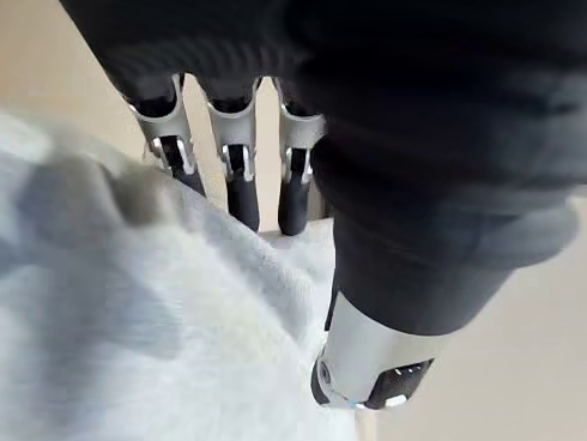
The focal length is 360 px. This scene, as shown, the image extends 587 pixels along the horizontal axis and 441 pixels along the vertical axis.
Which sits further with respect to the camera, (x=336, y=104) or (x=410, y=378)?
(x=410, y=378)

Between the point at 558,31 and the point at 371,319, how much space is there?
0.177 feet

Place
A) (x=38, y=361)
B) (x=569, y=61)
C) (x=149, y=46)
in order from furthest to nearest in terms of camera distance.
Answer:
1. (x=38, y=361)
2. (x=149, y=46)
3. (x=569, y=61)

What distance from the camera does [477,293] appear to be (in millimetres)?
63

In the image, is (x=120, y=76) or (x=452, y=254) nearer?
(x=452, y=254)

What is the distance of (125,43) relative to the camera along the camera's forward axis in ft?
0.218

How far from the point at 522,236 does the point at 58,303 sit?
0.103m

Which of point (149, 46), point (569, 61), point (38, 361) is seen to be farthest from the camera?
point (38, 361)

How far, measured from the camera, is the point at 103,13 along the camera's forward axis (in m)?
0.062

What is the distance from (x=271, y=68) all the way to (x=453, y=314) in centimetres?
5.4

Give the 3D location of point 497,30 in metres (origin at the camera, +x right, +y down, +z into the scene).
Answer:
(0.022, -0.020, 0.039)

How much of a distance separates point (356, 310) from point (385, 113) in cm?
4.1

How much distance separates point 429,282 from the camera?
62 mm

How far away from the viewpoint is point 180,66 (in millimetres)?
69

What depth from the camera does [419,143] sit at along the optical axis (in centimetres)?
4.9

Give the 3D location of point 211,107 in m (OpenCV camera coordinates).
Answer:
(-0.026, -0.036, 0.119)

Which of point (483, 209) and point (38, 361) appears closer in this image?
point (483, 209)

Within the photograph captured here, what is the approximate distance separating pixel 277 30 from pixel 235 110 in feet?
0.235

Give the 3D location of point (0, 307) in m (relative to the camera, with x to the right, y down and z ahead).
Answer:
(-0.067, 0.020, 0.085)

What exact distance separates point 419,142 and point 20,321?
0.096 metres

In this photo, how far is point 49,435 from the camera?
0.080 m

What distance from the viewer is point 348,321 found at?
0.077m

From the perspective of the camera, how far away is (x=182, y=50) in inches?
2.52
